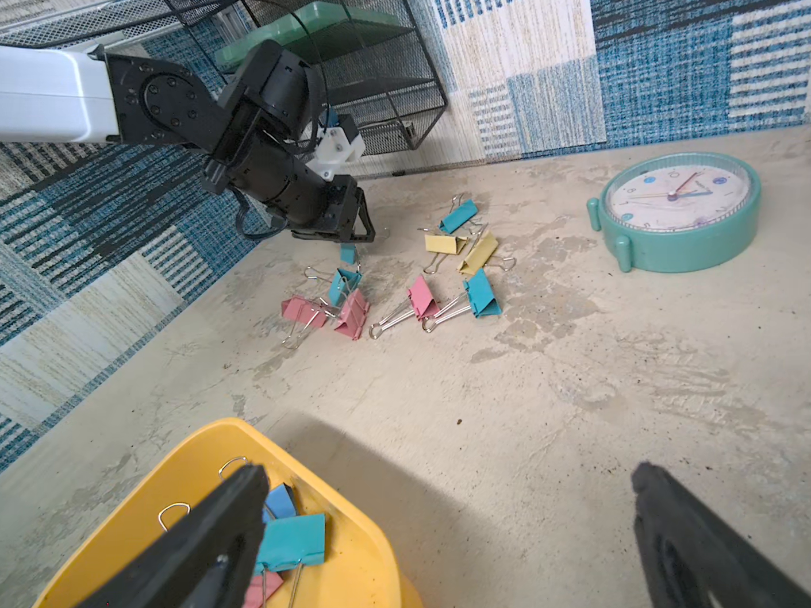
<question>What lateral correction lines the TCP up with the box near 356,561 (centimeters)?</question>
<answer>left by 6.2</answer>
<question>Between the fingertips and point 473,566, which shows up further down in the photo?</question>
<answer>point 473,566</answer>
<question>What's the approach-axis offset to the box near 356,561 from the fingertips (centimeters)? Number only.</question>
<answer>8.4</answer>
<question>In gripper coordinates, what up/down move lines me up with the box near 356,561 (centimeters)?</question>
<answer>down by 18.4</answer>
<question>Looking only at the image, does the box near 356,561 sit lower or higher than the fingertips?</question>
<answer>lower</answer>
